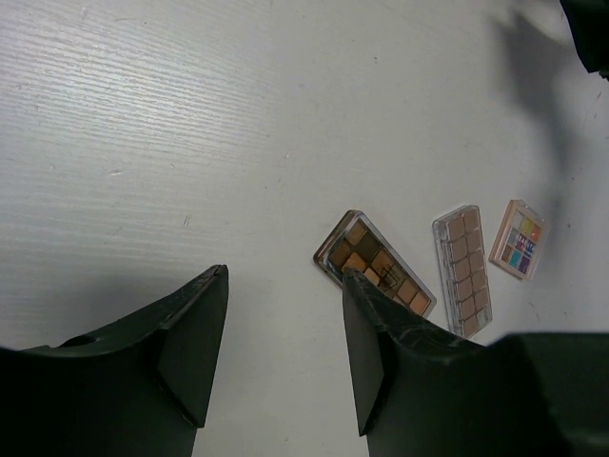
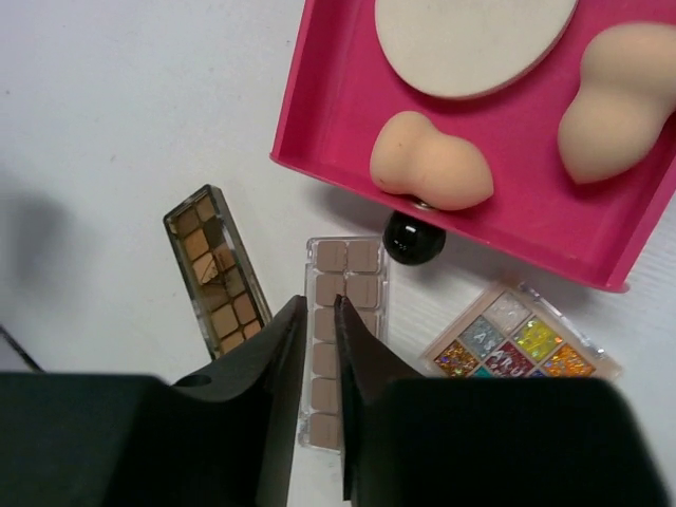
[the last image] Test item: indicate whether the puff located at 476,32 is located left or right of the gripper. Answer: Right.
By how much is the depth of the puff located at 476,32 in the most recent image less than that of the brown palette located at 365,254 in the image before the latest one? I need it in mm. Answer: 125mm.
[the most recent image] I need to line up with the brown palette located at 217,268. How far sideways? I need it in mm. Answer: Left 81mm.
